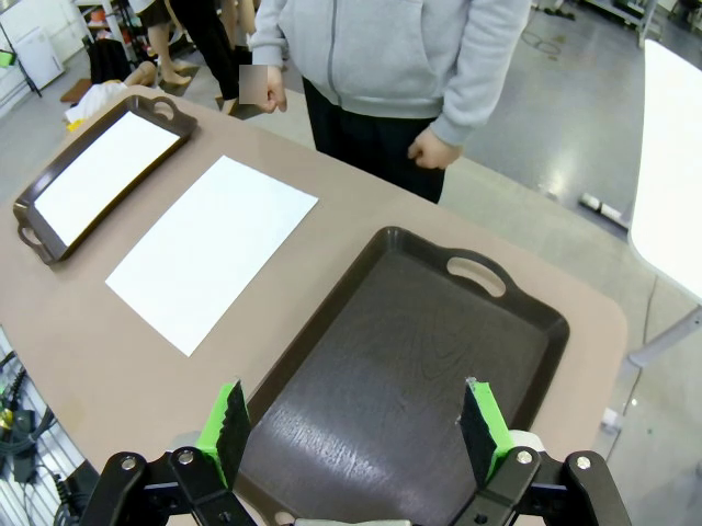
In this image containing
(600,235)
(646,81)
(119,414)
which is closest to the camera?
(119,414)

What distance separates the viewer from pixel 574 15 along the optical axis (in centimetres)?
288.2

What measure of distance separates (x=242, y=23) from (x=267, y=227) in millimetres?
2139

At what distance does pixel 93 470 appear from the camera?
0.520 metres

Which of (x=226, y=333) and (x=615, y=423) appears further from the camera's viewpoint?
(x=615, y=423)

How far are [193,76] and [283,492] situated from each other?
8.736ft

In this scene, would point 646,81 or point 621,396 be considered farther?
point 621,396

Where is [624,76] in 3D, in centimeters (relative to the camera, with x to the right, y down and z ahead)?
(216.0, -157.5, 234.5)

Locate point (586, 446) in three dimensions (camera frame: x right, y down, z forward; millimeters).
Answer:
(288, 215, 400)

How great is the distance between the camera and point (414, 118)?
0.709m

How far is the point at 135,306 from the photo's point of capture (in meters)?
0.518

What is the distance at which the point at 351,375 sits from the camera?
1.502ft

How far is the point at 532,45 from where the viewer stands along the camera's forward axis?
2.496 meters

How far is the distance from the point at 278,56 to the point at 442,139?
36.5cm

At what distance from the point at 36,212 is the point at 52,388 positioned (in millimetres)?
396

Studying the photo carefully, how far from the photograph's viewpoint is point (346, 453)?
0.413m

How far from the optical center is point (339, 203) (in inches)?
23.21

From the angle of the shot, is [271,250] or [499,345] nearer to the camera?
[499,345]

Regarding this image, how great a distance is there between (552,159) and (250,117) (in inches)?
65.47

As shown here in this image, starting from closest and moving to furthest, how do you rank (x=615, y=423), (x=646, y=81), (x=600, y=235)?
(x=646, y=81) < (x=615, y=423) < (x=600, y=235)

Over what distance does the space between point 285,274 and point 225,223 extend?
139 mm

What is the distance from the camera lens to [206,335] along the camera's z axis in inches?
19.40

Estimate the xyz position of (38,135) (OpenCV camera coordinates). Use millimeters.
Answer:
(-2378, -1042, 2170)
